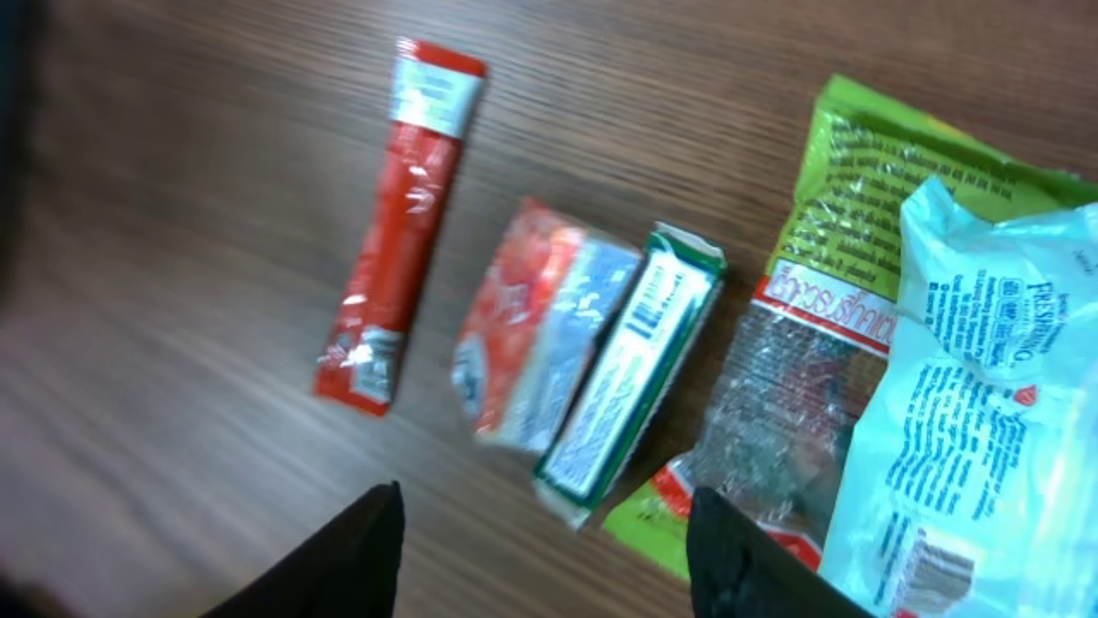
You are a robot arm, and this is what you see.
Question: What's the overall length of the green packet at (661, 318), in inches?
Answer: Roughly 4.0 in

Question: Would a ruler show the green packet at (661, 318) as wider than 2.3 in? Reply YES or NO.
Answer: NO

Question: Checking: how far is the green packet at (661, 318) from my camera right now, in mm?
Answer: Roughly 172 mm

